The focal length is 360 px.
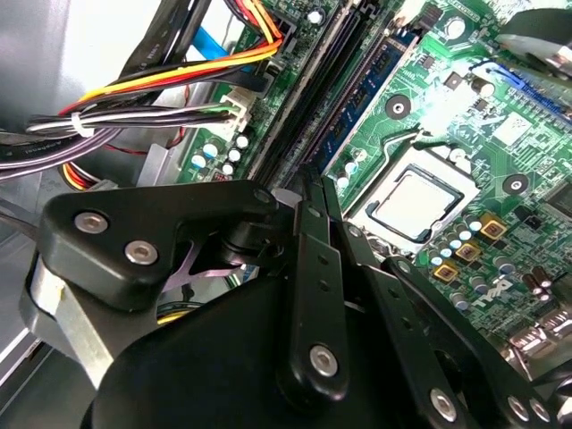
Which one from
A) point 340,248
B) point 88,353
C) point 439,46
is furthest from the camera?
point 439,46

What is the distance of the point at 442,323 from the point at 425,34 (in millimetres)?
120

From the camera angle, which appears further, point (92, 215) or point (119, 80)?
point (119, 80)

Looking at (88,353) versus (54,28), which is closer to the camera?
(88,353)

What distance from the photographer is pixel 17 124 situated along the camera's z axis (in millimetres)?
219

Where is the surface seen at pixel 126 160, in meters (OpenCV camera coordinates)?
(-0.098, -0.032, 0.217)

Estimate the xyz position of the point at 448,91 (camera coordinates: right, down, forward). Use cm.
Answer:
(7.5, -5.5, 16.2)

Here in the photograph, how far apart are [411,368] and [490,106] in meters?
0.139

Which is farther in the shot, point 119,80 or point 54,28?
point 54,28

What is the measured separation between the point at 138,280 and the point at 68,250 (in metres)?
0.015

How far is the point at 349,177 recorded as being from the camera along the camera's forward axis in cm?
19.1

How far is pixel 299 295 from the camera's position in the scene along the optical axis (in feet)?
0.263

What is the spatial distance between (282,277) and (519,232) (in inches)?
6.47

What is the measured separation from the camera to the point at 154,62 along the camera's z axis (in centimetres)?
12.2

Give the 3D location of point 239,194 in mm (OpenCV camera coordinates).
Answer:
(-15, -5, 113)

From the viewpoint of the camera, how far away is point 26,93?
0.680 ft

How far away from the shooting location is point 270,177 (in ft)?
0.624

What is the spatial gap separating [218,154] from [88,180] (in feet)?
0.237

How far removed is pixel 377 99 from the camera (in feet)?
0.545

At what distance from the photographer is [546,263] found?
8.01 inches

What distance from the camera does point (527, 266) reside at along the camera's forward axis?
0.206m

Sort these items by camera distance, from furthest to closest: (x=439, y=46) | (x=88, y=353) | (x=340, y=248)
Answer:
(x=439, y=46) → (x=340, y=248) → (x=88, y=353)

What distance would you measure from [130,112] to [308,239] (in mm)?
83
